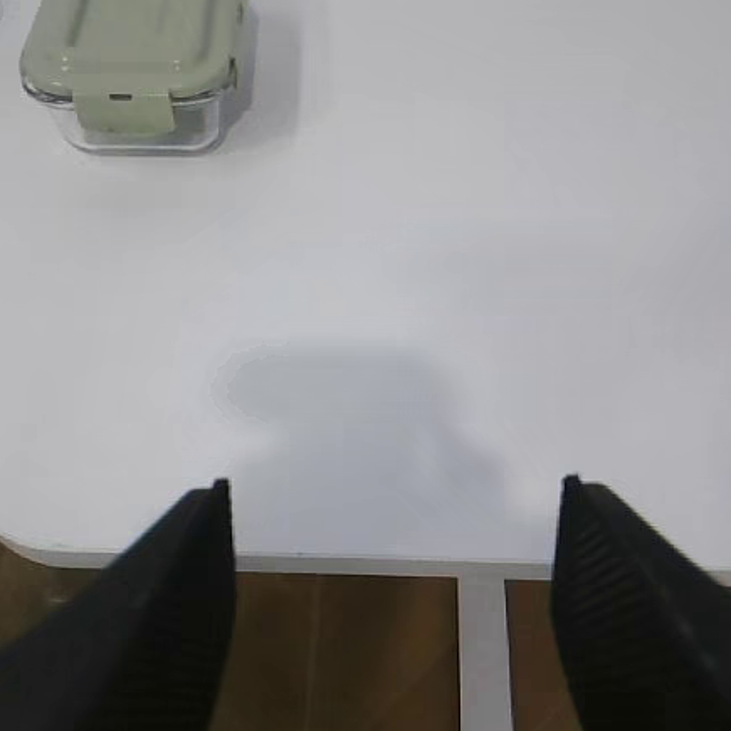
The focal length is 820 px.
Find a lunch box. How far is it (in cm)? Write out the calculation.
Location: (135, 64)
Opposite edges: (21, 73), (237, 73)
Size in the image = 237 - 21 = 216 px
True size ≈ 10.0 cm
Distance from the camera = focal length × true size / size in the image = 820 × 10.0 / 216 = 38.0 cm
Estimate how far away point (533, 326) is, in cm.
39.4
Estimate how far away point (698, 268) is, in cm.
42.1
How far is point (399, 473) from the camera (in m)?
0.344
